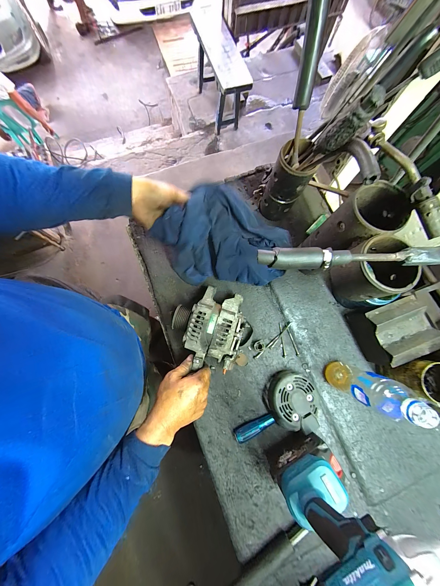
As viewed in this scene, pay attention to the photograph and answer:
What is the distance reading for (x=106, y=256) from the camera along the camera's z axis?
1371mm

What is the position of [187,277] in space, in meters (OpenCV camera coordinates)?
(-0.080, -0.040, 0.504)

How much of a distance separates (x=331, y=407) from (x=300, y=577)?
0.31 meters

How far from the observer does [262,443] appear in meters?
0.45

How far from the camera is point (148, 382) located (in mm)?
530

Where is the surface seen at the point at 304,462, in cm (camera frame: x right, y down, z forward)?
(14.7, 29.5, 35.2)

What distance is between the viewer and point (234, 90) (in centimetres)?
147.3

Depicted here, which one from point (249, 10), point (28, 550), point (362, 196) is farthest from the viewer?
point (249, 10)

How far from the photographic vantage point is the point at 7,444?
155 millimetres

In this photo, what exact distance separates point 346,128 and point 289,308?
0.35m

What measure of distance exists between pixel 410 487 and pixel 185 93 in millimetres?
2978

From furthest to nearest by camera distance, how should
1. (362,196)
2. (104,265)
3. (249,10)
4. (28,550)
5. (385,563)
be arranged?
(249,10), (104,265), (362,196), (28,550), (385,563)

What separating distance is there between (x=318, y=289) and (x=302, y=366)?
196mm

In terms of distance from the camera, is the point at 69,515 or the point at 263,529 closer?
the point at 69,515

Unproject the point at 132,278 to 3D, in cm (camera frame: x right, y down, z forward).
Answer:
(-58.8, -10.0, 135.4)

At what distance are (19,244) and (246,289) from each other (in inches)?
57.46

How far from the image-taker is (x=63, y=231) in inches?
53.44

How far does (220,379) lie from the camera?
1.544 ft

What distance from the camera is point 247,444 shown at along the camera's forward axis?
0.45 metres

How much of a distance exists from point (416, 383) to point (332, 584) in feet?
1.11

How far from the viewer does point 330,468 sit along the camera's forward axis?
1.088ft

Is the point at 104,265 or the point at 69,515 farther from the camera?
the point at 104,265

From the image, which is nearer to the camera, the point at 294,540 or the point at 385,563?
the point at 385,563
